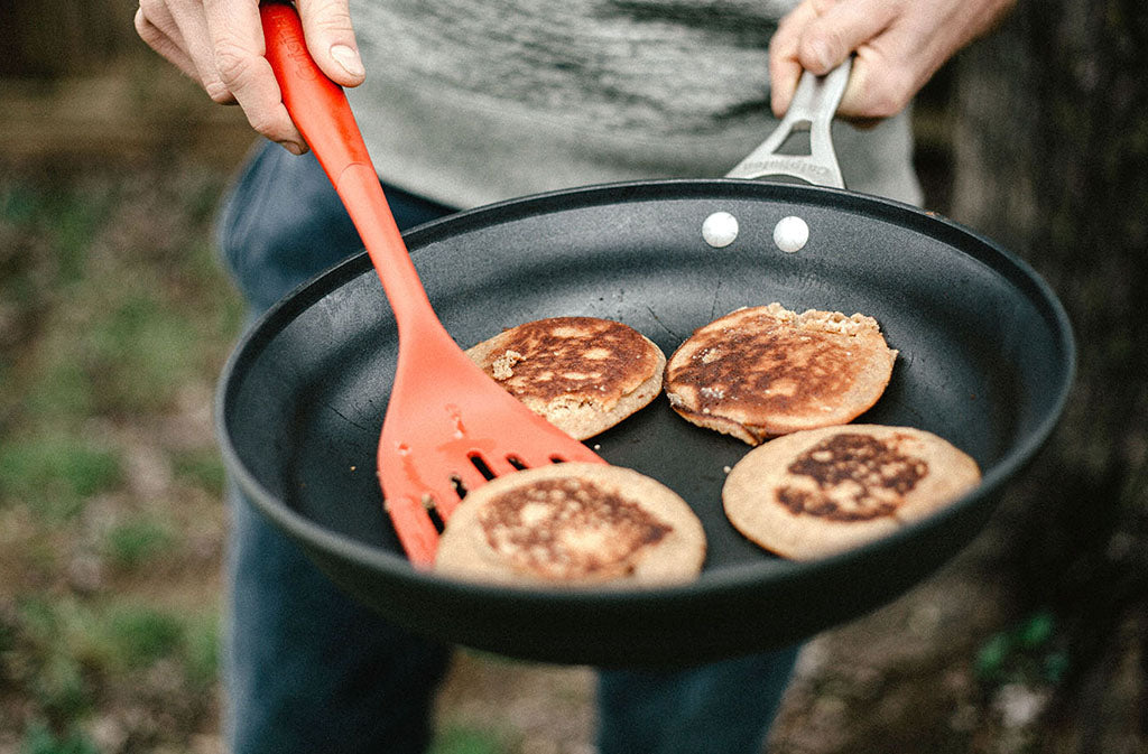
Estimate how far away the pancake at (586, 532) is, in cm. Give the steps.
Endpoints: (441, 534), (705, 536)
True size ≈ 9.0 cm
Size in pixels = sqrt((705 - 441)^2 + (536 - 534)^2) = 264 px
Focal length ≈ 1440 px
Depth = focal length * true size / size in pixels = 1440 * 9.0 / 264 = 49.1 cm
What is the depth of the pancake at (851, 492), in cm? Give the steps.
Endpoints: (731, 523), (966, 453)
True size ≈ 8.6 cm
Size in pixels = sqrt((966 - 731)^2 + (523 - 453)^2) = 245 px
Depth = focal length * true size / size in pixels = 1440 * 8.6 / 245 = 50.5 cm
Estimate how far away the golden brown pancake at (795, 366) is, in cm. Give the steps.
Endpoints: (671, 407), (896, 350)
True size ≈ 9.0 cm
Size in pixels = sqrt((896 - 671)^2 + (407 - 350)^2) = 232 px
Depth = focal length * true size / size in pixels = 1440 * 9.0 / 232 = 55.9 cm
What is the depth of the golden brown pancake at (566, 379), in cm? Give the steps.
Endpoints: (467, 356), (665, 357)
True size ≈ 7.9 cm
Size in pixels = sqrt((665 - 467)^2 + (357 - 356)^2) = 198 px
Depth = focal length * true size / size in pixels = 1440 * 7.9 / 198 = 57.5 cm
